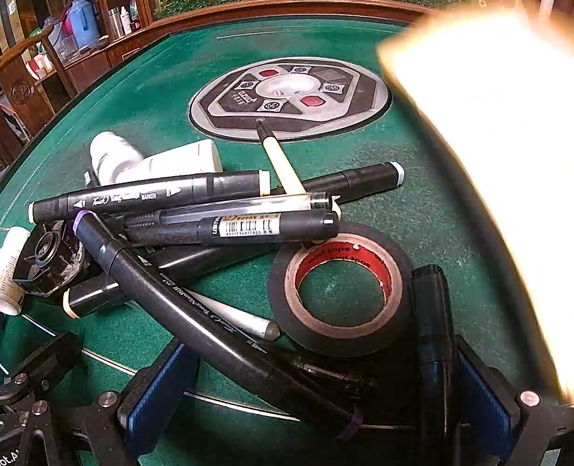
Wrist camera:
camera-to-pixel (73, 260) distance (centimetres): 12.4
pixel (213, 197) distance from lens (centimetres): 12.8
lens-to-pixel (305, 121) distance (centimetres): 20.6
